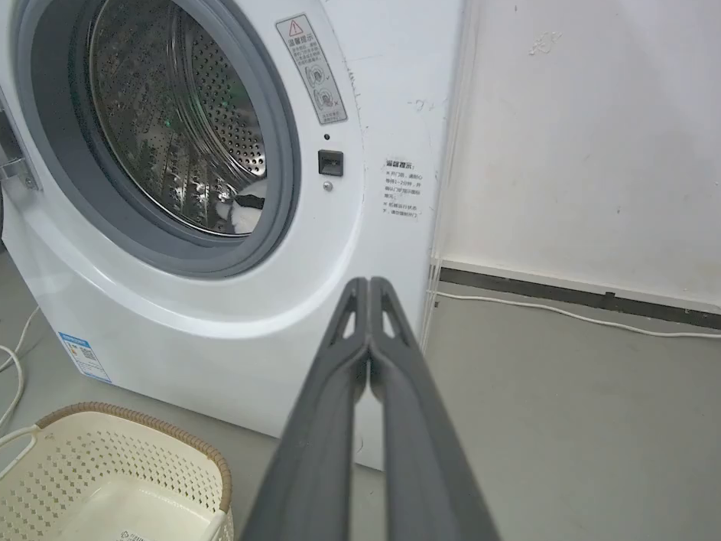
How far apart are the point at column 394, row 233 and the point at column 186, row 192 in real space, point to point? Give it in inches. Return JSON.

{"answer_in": 13.5}

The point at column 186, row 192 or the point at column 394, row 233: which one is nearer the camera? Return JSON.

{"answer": "point at column 394, row 233"}

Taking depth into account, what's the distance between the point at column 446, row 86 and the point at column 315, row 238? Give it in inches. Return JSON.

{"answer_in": 7.4}

